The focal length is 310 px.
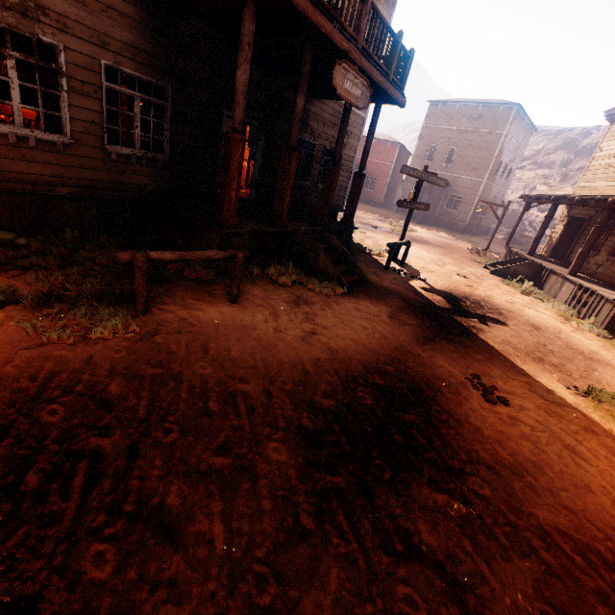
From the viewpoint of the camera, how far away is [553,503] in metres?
2.99

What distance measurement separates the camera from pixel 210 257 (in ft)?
15.7

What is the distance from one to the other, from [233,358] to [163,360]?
82cm

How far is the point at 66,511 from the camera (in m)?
2.02

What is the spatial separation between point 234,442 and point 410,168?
1043cm

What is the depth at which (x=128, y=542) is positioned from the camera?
6.47 feet

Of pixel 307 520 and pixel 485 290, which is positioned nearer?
pixel 307 520

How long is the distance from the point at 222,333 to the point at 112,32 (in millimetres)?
6119

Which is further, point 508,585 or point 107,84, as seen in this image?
point 107,84

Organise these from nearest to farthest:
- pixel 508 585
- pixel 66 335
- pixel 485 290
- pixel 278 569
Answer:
pixel 278 569
pixel 508 585
pixel 66 335
pixel 485 290

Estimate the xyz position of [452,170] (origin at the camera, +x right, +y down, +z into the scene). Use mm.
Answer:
(14249, -13492, 30297)

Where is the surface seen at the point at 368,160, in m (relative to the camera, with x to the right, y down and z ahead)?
(6.94, -16.66, 34.97)

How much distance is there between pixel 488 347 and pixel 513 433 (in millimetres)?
2679

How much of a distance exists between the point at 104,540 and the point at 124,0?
27.3 ft

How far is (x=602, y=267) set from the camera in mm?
12383

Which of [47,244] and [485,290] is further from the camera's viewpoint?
[485,290]

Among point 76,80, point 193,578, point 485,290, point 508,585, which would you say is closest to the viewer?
point 193,578

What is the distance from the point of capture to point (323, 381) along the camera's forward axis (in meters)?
3.94

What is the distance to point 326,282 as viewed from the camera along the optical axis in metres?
7.21

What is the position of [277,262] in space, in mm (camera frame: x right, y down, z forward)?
(-765, -1130, 7773)

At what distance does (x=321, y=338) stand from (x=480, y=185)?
102 feet

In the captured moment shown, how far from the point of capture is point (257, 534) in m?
2.18

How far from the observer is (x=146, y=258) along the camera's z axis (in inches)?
160
